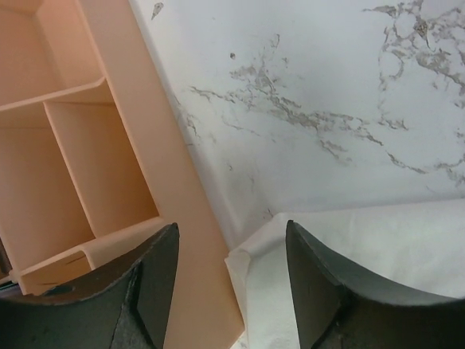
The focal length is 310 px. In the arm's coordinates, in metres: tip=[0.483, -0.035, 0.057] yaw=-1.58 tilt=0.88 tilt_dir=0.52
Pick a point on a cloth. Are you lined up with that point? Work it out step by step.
Cloth: at (425, 246)
Going straight down, the gripper lands at: (265, 215)
Gap right in the picture: about 0.081 m
Gap up in the picture: about -0.006 m
Picture right, in the arm's axes = (cos(yaw), sin(yaw)) = (cos(-1.58), sin(-1.58)) = (-0.009, -1.000)
Picture up, in the arm's axes = (-sin(yaw), cos(yaw)) = (1.000, -0.009)
Move = gap right * picture right + gap up * picture up = 0.081 * (-0.009, -1.000) + (-0.006) * (1.000, -0.009) = (-0.007, -0.081) m
New position = tip + move = (0.483, -0.035) + (-0.007, -0.081) = (0.476, -0.116) m
Distance to move = sqrt((-0.007)^2 + (-0.081)^2) = 0.081 m
Lined up (within 0.02 m)? 0.081 >= 0.02, so no
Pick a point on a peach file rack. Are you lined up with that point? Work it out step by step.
Peach file rack: at (84, 165)
Going straight down, the gripper lands at: (265, 215)
Gap right in the picture: about -0.078 m
Gap up in the picture: about 0.030 m
Picture right, in the arm's axes = (cos(yaw), sin(yaw)) = (cos(-1.58), sin(-1.58)) = (-0.009, -1.000)
Picture up, in the arm's axes = (-sin(yaw), cos(yaw)) = (1.000, -0.009)
Move = gap right * picture right + gap up * picture up = -0.078 * (-0.009, -1.000) + 0.030 * (1.000, -0.009) = (0.031, 0.078) m
New position = tip + move = (0.483, -0.035) + (0.031, 0.078) = (0.514, 0.043) m
Distance to move = sqrt(0.031^2 + 0.078^2) = 0.084 m
Lined up (within 0.02 m)? 0.084 >= 0.02, so no
